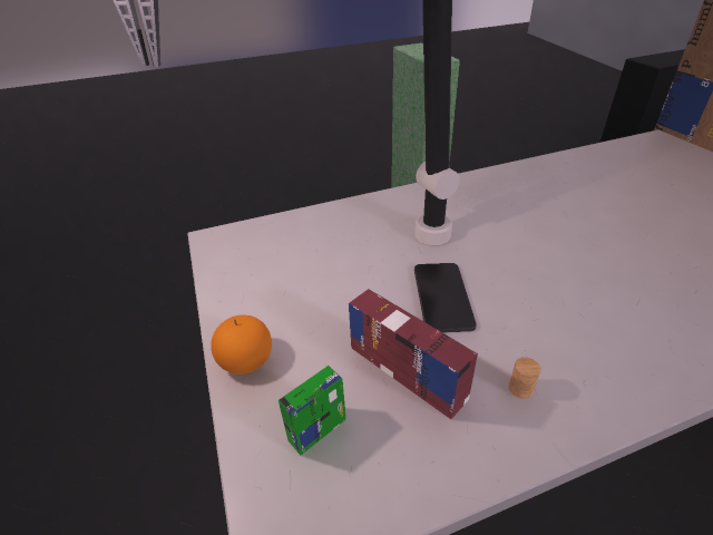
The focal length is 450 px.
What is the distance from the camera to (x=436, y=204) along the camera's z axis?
0.798 metres

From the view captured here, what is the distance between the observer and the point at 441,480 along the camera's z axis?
1.629 feet

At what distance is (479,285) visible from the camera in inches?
29.45

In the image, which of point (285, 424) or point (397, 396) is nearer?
point (285, 424)

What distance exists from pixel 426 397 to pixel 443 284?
0.225m

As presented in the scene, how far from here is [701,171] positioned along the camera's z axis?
1.030 meters

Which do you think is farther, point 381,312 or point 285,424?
point 381,312

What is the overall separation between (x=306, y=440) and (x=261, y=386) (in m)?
0.119

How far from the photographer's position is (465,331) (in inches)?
26.25

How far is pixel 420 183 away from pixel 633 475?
3.027 feet

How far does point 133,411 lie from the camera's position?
130.0 centimetres

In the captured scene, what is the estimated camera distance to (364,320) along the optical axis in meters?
0.587

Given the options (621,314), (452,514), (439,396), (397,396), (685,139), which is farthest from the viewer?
(685,139)

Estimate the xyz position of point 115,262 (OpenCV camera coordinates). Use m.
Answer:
(-1.006, -0.021, 1.873)

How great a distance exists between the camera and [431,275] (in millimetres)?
760

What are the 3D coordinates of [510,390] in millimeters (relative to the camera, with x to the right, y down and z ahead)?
(200, 159, 581)

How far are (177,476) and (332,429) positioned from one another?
0.805 metres

